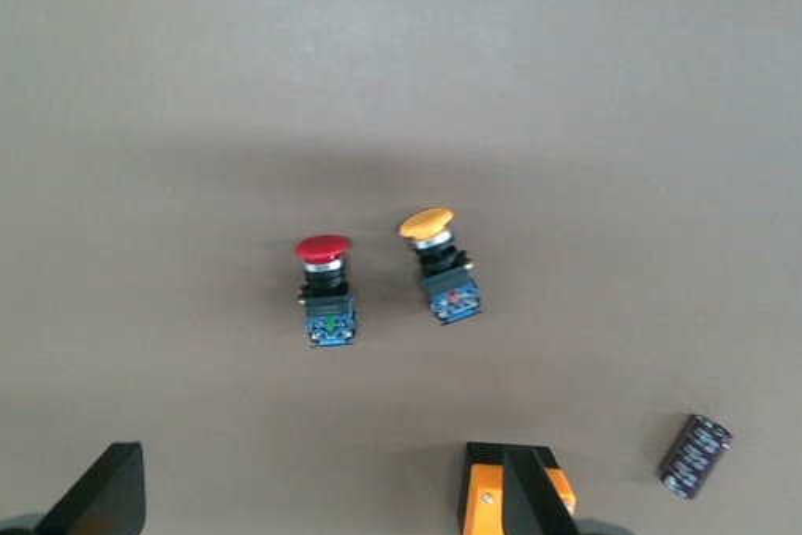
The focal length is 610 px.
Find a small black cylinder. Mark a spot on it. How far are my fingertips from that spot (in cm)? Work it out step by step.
Where the fingertips would meet: pixel (328, 462), depth: about 16.4 cm
Small black cylinder: pixel (693, 453), depth: about 48.2 cm
Forward = object depth - fingertip depth = 48.2 - 16.4 = 31.8 cm
Right of the fingertips: about 26.8 cm
Down from the fingertips: about 11.0 cm
Total distance = sqrt(forward^2 + right^2 + down^2) = sqrt(31.8^2 + 26.8^2 + 11.0^2) = 43.0 cm
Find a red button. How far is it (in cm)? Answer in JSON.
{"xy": [326, 287], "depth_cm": 44.5}
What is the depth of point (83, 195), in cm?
45.7
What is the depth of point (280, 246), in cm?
46.6
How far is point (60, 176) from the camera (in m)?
0.45
